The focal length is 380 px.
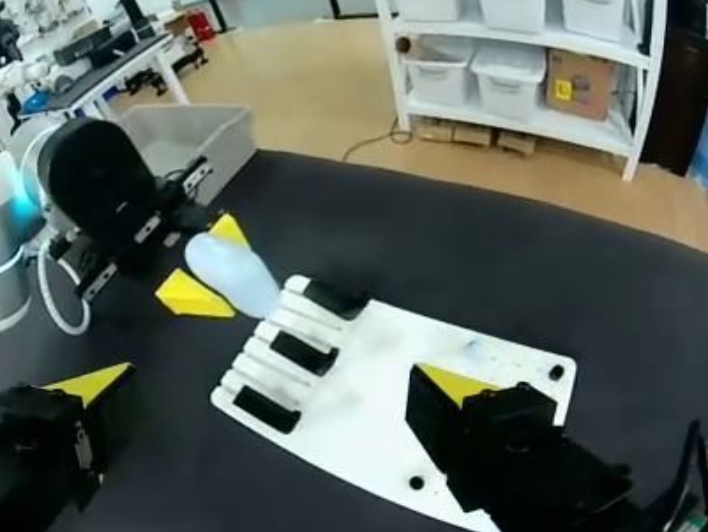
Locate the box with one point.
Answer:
[186, 144]

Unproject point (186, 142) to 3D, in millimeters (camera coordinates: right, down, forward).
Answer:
(-310, -233, 623)

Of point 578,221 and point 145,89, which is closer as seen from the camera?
point 578,221

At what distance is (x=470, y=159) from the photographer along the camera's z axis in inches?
62.26

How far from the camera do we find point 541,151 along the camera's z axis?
1.535 metres

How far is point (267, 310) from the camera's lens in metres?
0.191

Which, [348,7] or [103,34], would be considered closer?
[103,34]

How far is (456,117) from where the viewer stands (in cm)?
158.3

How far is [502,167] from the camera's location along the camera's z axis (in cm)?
152.0

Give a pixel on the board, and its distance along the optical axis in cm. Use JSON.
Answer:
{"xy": [378, 419], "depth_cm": 28.7}

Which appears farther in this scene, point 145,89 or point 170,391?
point 145,89

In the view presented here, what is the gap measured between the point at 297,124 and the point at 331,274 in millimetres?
1835

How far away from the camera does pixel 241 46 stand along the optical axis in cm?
312.2

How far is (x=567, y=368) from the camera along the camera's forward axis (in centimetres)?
28.0

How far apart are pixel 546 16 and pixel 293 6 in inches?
119.71

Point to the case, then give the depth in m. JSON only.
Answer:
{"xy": [228, 274], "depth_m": 0.174}

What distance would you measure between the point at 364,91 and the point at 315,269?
2.015 metres

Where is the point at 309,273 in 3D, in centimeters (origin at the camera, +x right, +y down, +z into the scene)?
(-4.7, 0.8, 39.9)

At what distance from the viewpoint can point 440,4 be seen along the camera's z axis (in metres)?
1.152

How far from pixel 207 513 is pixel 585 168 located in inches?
70.14
